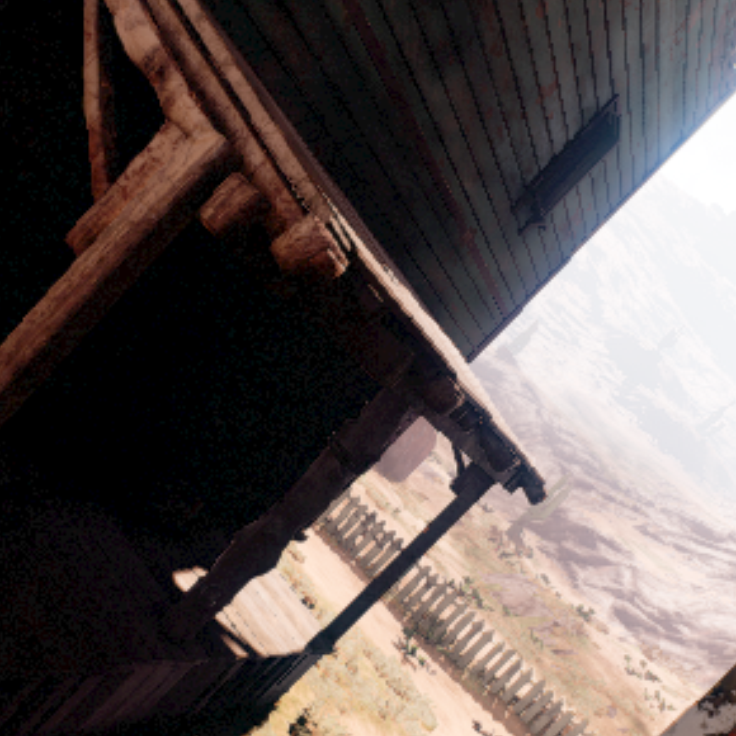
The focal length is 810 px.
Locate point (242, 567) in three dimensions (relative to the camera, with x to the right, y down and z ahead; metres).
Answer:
(-0.91, 1.43, 5.70)

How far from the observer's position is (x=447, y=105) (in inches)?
272

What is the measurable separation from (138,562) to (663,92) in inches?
302

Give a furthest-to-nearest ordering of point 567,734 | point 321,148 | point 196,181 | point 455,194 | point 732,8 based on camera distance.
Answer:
point 567,734
point 732,8
point 455,194
point 321,148
point 196,181

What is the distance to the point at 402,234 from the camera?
7.74m

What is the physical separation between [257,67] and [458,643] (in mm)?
13273

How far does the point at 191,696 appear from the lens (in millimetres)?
6519

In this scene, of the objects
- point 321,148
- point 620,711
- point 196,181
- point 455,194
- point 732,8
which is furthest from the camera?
point 620,711

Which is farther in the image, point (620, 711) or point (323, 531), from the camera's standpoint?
point (620, 711)

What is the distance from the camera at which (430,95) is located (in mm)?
6626

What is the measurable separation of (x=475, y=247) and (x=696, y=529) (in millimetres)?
59075

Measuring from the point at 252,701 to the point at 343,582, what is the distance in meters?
6.75

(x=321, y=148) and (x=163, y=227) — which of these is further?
(x=321, y=148)

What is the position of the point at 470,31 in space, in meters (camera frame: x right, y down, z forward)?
(0.78, -2.60, 6.47)

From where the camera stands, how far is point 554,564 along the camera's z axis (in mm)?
48206

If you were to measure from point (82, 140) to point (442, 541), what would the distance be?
27.4 meters

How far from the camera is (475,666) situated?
15.8m

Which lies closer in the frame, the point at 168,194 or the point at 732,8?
the point at 168,194

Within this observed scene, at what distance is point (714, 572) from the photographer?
184ft

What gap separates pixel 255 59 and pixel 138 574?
3.81 m

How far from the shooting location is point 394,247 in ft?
25.6

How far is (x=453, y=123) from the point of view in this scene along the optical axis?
7.12 m

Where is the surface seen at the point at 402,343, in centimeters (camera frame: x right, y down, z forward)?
(18, -12, 450)
